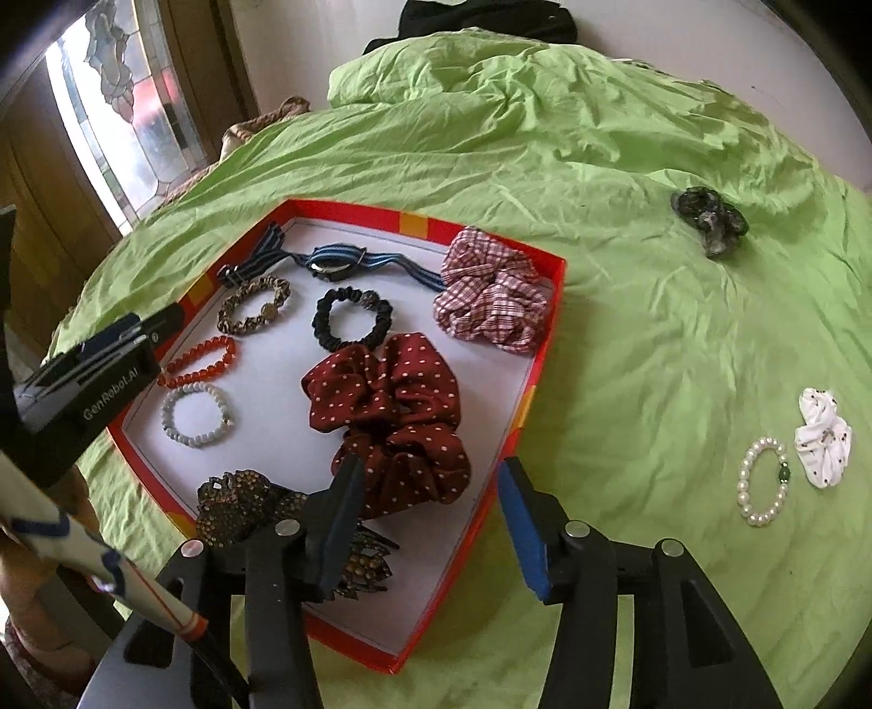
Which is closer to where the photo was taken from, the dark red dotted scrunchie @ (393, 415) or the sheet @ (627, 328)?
The dark red dotted scrunchie, I think.
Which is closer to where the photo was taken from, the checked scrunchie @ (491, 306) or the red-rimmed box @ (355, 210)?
The checked scrunchie, I think.
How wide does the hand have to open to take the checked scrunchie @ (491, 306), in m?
Something like 0.070 m.
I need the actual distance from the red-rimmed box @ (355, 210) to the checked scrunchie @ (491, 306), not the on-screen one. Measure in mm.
Best guess: 165 mm.
